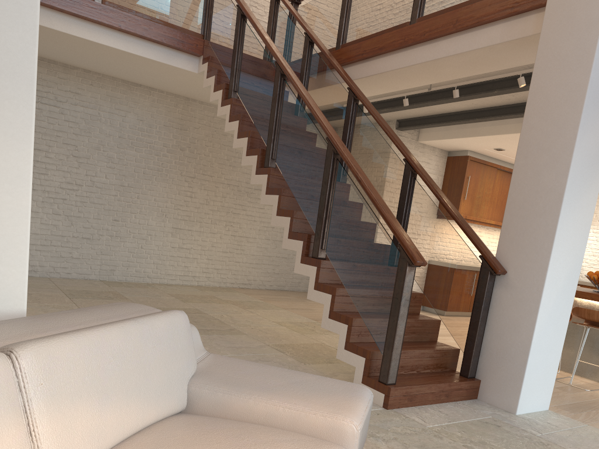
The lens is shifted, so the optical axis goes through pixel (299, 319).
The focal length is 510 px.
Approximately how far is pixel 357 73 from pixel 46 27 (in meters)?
3.35

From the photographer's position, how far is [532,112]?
375 centimetres

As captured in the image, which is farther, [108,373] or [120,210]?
[120,210]

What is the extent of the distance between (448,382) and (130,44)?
16.9 feet

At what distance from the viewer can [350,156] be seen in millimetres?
3979

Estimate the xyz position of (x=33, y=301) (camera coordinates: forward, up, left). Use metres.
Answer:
(5.45, 0.19, 2.85)

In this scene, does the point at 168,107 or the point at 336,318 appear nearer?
the point at 336,318

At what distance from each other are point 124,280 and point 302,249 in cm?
433

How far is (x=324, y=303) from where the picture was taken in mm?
4134

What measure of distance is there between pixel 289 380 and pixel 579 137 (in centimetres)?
281

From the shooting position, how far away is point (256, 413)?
195cm

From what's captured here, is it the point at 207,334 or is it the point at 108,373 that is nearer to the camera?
the point at 108,373

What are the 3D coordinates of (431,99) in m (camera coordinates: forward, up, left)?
(6.37, 2.76, -1.65)

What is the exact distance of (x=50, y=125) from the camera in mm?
6798

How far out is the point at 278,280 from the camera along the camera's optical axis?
367 inches

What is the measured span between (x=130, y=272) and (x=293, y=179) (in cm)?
412

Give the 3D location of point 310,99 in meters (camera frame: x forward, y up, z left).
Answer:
(4.43, 1.91, -0.09)

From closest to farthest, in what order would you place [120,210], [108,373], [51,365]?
[51,365] → [108,373] → [120,210]

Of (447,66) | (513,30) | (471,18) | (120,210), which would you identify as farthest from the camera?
(120,210)

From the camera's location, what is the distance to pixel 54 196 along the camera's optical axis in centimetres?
701

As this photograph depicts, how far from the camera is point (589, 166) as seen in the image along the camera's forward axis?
11.9ft

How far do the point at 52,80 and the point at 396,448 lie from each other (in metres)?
6.63

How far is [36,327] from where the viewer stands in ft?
5.08
